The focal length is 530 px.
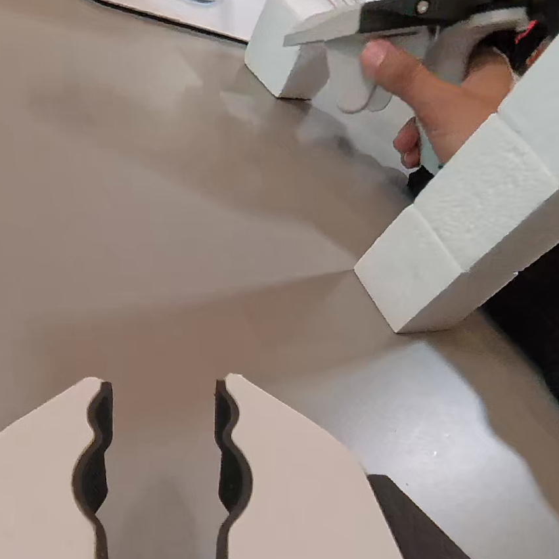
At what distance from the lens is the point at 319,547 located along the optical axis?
7.4 centimetres

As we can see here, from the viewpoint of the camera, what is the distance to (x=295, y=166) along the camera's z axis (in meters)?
0.395

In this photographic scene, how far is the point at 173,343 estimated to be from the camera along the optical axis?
0.222 m

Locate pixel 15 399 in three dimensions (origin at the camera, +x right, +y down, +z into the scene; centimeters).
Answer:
(-9.0, 4.0, 16.5)

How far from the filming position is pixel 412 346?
313 mm

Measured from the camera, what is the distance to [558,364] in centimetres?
35.2

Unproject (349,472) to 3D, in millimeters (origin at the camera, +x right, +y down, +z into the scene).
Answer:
(12, 35, 93)

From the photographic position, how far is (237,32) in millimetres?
497

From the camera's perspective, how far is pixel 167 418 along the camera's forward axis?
19.2 centimetres

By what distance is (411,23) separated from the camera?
1.290ft

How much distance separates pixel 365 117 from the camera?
1.713 feet

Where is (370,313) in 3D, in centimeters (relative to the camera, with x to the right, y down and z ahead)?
(4.8, 2.3, 31.6)
